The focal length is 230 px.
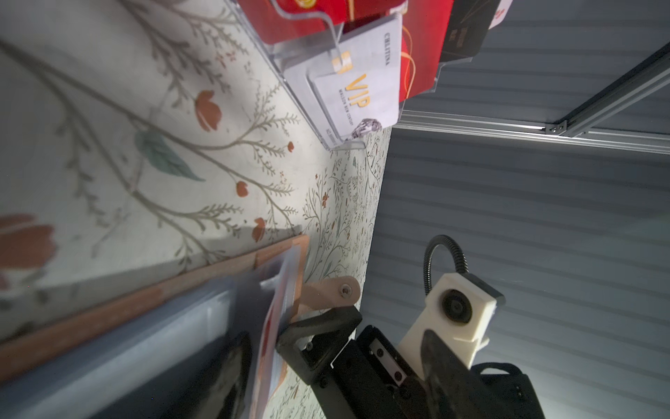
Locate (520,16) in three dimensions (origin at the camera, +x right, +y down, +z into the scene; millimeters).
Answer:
(298, -289, 376)

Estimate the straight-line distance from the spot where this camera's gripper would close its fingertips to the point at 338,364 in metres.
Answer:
0.124

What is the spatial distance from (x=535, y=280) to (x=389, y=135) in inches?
20.57

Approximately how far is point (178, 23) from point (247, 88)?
0.030 metres

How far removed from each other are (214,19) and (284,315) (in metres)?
0.141

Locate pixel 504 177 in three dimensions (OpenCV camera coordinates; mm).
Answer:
(475, -84, 657)

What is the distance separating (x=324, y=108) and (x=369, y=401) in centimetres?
19.2

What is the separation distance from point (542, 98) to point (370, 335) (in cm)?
65.4

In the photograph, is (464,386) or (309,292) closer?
(464,386)

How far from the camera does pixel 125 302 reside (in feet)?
0.201

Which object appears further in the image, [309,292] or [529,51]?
[529,51]

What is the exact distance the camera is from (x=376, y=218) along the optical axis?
729 mm

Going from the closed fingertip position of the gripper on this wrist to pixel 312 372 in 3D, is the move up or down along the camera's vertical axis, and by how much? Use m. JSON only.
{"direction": "down", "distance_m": 0.065}

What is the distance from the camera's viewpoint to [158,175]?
6.5 centimetres

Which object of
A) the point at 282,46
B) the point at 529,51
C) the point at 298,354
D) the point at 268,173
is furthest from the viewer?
the point at 529,51

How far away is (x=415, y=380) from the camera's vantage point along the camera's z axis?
0.162m

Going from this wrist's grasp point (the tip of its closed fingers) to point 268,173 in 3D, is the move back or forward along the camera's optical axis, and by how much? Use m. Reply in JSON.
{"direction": "forward", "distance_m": 0.022}

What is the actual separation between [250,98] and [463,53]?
0.509 feet

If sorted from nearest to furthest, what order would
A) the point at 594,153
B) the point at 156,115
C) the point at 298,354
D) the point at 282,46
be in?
1. the point at 156,115
2. the point at 282,46
3. the point at 298,354
4. the point at 594,153

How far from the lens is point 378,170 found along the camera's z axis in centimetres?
54.9

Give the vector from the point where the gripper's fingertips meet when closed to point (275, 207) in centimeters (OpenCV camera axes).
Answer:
(-3.2, -5.2, 3.4)

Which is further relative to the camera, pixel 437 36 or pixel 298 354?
pixel 298 354

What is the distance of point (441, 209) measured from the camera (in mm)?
687

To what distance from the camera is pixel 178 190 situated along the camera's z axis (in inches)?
2.81

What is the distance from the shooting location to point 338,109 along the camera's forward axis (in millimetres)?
144

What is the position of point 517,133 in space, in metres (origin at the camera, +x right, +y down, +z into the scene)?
(0.504, -0.196, 0.648)

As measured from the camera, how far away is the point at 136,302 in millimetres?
64
